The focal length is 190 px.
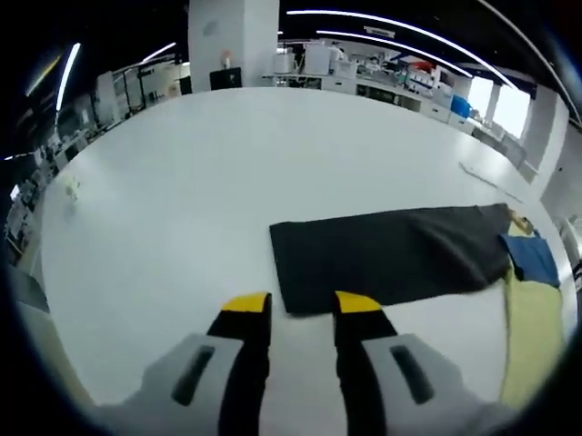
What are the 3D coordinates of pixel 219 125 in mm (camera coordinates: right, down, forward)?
(-194, -214, 403)

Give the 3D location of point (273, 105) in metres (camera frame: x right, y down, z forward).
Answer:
(-0.084, -0.342, 0.537)

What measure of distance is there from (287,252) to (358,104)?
2.254ft

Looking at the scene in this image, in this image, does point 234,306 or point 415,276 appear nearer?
point 234,306

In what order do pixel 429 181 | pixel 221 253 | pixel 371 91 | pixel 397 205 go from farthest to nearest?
pixel 371 91 → pixel 429 181 → pixel 397 205 → pixel 221 253

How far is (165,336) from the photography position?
97 millimetres

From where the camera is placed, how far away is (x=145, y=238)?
0.528ft

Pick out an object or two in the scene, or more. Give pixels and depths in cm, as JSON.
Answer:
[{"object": "dark garment", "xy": [391, 259], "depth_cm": 16.0}, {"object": "white table", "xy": [200, 173], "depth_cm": 25.0}]

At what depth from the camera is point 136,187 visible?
0.745 ft

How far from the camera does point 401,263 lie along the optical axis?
0.156 m

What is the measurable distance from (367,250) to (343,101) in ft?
2.259

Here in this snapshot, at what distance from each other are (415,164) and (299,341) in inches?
13.24

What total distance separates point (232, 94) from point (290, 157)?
0.746 m

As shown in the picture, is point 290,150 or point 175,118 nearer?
point 290,150

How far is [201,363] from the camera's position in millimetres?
46

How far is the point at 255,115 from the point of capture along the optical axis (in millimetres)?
453

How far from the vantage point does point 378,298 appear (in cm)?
13.4

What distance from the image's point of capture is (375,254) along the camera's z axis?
0.164 m
